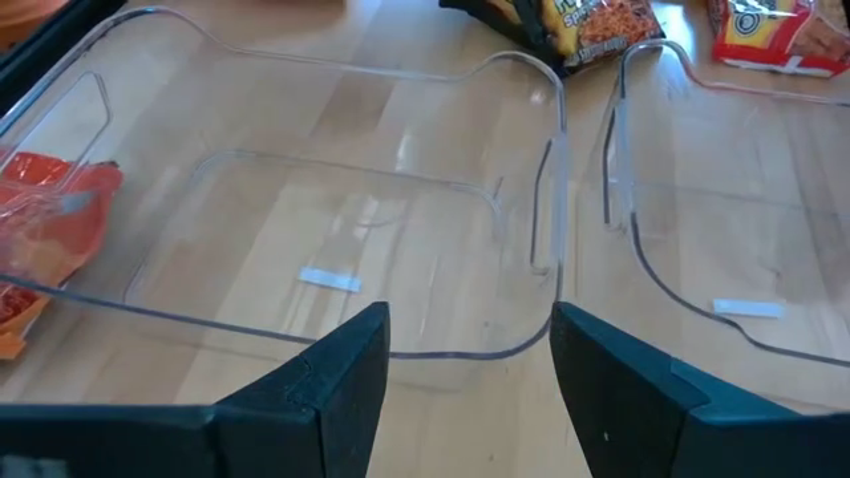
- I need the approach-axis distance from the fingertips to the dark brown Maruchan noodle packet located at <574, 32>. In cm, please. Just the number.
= 28.6
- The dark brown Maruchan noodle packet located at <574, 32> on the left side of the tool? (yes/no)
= No
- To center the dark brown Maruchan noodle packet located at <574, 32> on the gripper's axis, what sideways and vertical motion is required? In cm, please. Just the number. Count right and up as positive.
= 10.6, 9.8
